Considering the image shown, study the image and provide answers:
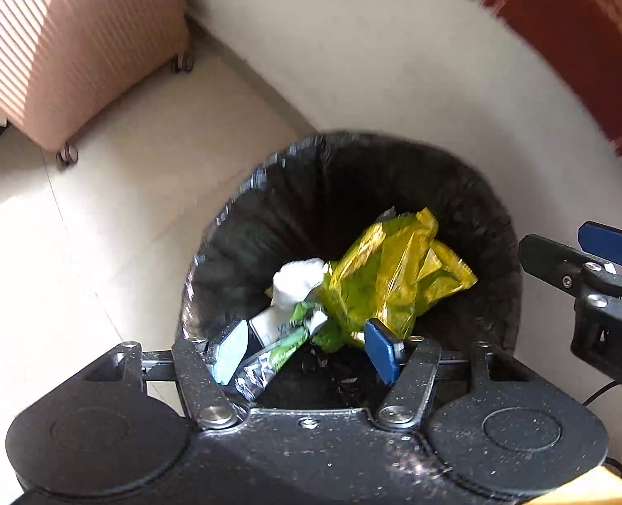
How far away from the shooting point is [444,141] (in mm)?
361

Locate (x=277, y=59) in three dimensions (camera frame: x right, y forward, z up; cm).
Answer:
(-6.5, 52.5, 38.1)

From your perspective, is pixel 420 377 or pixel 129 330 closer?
pixel 420 377

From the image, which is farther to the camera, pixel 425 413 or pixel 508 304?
pixel 508 304

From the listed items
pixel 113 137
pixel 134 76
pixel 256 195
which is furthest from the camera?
pixel 113 137

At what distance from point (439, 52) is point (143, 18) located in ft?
2.086

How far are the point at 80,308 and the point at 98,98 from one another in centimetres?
52.6

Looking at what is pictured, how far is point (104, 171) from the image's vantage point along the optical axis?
0.654 meters

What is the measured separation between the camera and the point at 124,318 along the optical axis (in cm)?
61.0

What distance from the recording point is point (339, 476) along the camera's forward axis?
4.4cm

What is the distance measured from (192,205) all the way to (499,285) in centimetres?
61.7

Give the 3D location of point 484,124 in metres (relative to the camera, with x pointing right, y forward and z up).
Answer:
(0.194, 0.286, 0.143)

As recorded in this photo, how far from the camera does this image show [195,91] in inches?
27.54

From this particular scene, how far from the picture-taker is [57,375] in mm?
566

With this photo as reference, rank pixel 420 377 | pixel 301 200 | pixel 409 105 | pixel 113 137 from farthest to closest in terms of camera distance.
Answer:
pixel 113 137 → pixel 409 105 → pixel 301 200 → pixel 420 377

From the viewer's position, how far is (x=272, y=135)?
69.3 cm

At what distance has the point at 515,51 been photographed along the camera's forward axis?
0.185m

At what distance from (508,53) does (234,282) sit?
34.0cm

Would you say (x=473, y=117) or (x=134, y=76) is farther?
(x=134, y=76)

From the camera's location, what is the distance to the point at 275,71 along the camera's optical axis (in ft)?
1.867

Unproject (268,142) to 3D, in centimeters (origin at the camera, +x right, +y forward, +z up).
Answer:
(-9.8, 68.9, 25.7)

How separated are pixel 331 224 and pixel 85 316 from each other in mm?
661

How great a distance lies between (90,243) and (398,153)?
0.729m
